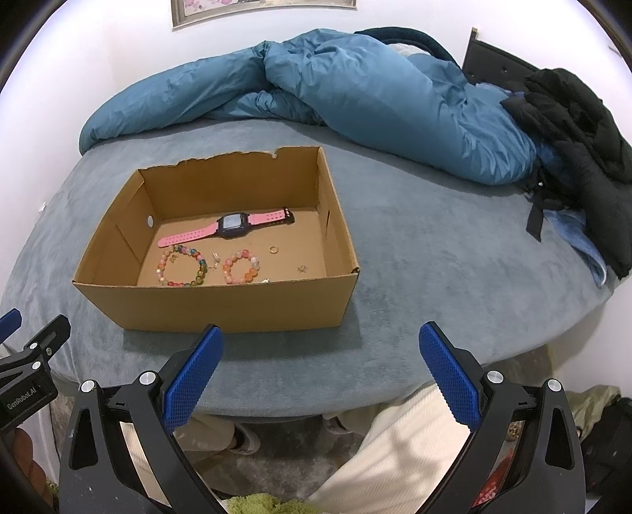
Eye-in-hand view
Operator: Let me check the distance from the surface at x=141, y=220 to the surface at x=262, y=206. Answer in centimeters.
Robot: 20.5
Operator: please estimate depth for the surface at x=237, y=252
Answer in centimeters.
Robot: 32.3
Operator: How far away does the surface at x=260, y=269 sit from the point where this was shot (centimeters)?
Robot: 31.9
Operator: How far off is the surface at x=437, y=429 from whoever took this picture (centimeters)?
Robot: 19.9
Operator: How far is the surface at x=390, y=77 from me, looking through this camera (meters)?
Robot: 0.366
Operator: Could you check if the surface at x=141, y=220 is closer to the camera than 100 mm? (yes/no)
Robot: no
